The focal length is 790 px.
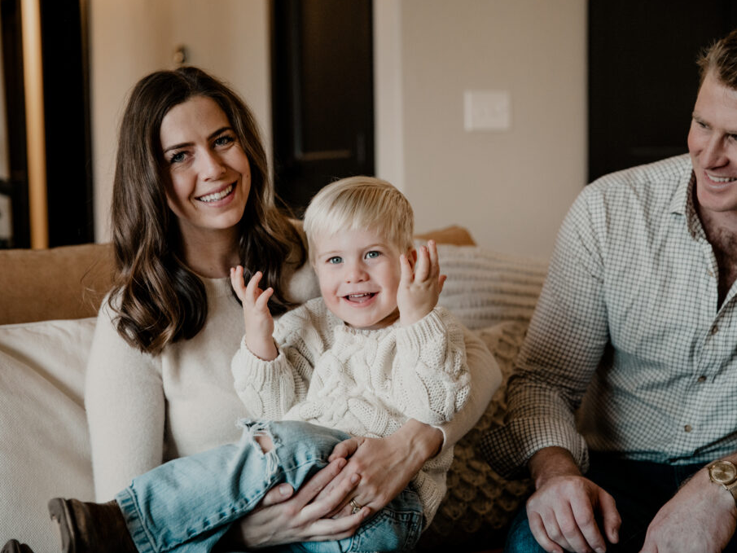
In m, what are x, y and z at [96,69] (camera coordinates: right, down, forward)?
(-1.28, -0.97, 3.72)

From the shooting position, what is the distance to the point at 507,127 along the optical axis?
120 inches

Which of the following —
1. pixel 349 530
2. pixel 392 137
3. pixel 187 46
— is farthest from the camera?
pixel 187 46

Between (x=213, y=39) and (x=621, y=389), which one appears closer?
(x=621, y=389)

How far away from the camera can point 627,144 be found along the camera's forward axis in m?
3.16

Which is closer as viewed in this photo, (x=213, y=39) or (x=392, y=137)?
(x=392, y=137)

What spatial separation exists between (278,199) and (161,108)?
503mm

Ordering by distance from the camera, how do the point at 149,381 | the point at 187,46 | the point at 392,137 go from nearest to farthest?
the point at 149,381 → the point at 392,137 → the point at 187,46

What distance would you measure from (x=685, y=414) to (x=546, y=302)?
34 centimetres

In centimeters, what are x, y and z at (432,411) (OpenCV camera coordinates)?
(11, 22, 131)

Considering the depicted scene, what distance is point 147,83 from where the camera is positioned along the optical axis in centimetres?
151

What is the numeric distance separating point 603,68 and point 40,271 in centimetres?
229

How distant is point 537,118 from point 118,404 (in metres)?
2.12

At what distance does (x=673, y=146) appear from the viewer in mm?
3216

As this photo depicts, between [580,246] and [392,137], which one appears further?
[392,137]

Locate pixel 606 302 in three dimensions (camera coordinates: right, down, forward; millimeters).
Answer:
(477, 52, 1593)

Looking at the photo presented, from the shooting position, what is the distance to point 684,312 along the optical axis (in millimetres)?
1521

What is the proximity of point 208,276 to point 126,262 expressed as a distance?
0.16m

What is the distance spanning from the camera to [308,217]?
144cm

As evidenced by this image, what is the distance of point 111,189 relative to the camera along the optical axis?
1.64 metres

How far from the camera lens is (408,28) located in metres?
2.85

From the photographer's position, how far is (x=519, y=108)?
3034mm

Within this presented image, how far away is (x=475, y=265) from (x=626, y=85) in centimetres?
151
